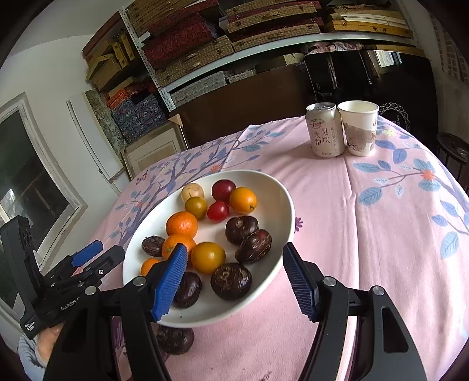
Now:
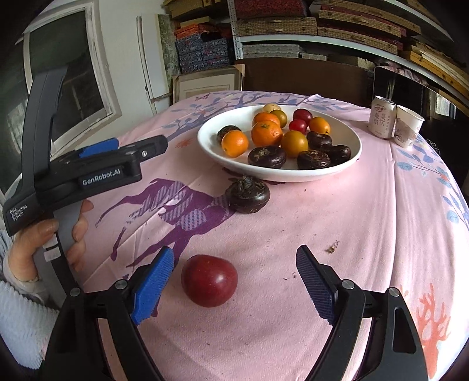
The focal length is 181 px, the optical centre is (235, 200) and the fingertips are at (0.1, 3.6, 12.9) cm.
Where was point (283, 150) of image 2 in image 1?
[195, 274]
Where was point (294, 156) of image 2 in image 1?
[209, 276]
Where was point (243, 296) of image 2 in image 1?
out of view
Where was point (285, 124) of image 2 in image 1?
[204, 213]
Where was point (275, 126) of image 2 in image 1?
[182, 240]
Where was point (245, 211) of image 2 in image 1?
[176, 353]
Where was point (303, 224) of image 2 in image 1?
[231, 359]
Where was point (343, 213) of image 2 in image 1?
[278, 334]
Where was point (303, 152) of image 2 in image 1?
[216, 273]
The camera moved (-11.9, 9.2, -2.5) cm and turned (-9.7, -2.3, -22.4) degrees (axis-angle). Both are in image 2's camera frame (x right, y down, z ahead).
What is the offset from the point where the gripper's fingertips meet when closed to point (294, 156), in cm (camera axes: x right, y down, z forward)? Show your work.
Match in image 1: (209, 276)
Lens distortion: small
Corrected for the turn = (209, 276) rotated by (9.7, 2.3, 22.4) degrees = (198, 229)
Parallax in x = 198 - 294 = -96 px
Pixels from centre = 198 - 235 = -37 px
Depth = (focal length * move right - pixels from centre * move ahead) / parallax = (181 * (-11.9) - (-37) * (-2.5)) / (-96) = (-2153.9 - 92.5) / (-96) = -2246.4 / (-96) = 23.4 cm
Right of the camera ~ 8.0 cm
Down from the camera ~ -6.0 cm
Offset = (right, down, depth) - fingertips = (8.0, -6.0, 23.4) - (0.1, 3.6, 12.9) = (7.9, -9.6, 10.5) cm
Would closing now pinch that exact spot? no
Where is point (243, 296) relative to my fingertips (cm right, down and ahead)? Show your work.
Match in image 1: out of view, so can't triangulate
Depth by eye ~ 12.7 cm
Right of the camera ~ 0.6 cm
Down from the camera ~ 7.5 cm
Offset = (right, down, depth) - fingertips = (0.6, 7.5, 12.7) - (0.1, 3.6, 12.9) = (0.5, 3.9, -0.2) cm
Would closing now pinch that exact spot? no
